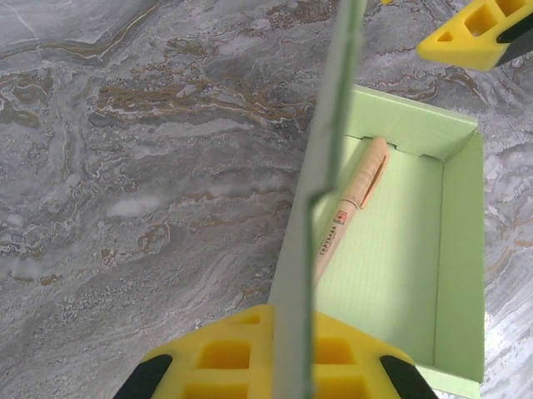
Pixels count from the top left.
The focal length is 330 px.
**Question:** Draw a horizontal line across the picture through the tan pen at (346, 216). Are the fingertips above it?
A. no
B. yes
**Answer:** A

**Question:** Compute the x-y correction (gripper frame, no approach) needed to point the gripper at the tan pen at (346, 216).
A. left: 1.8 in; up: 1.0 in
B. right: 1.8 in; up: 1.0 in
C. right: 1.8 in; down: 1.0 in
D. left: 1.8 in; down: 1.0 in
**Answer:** C

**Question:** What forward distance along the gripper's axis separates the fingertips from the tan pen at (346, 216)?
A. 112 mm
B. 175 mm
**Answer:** A

